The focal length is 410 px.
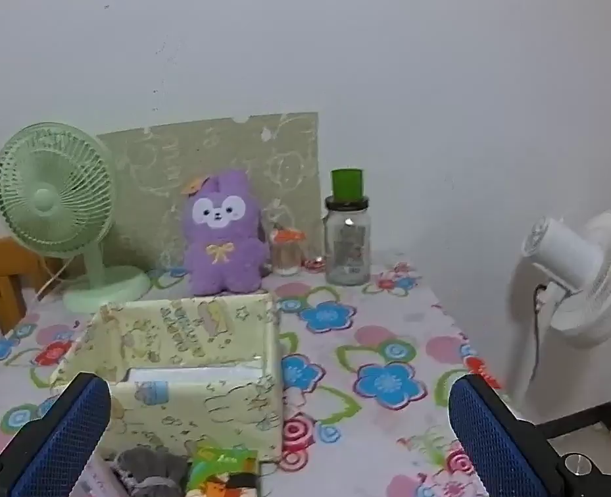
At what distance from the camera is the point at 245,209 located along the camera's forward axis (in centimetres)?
68.2

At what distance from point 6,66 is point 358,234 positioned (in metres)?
0.792

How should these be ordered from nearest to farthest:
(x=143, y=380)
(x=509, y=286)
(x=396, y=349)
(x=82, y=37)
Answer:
1. (x=143, y=380)
2. (x=396, y=349)
3. (x=82, y=37)
4. (x=509, y=286)

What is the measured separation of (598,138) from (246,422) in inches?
38.13

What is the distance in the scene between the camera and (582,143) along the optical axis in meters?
0.763

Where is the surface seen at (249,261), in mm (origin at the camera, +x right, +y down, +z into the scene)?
(-91, 20, 660)

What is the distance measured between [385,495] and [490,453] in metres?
0.253

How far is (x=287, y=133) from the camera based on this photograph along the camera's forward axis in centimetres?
72.4

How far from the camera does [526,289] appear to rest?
0.865 metres

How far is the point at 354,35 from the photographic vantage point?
2.205 ft

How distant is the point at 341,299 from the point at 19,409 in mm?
483

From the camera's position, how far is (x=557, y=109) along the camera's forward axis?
2.414 ft

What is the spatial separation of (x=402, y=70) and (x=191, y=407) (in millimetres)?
672

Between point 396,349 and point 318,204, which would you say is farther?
point 318,204

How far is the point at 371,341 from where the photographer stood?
1.664ft

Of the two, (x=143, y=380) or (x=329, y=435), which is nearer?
(x=329, y=435)

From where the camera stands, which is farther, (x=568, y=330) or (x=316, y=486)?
(x=568, y=330)

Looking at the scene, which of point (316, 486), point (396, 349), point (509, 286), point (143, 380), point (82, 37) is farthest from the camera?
point (509, 286)

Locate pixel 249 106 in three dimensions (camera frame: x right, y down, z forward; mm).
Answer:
(-99, -259, 702)

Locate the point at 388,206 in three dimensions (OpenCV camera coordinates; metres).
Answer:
(0.163, -0.083, 0.782)

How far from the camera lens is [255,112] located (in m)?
0.707

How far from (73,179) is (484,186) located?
0.754 m

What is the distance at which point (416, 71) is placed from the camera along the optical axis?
0.700 meters
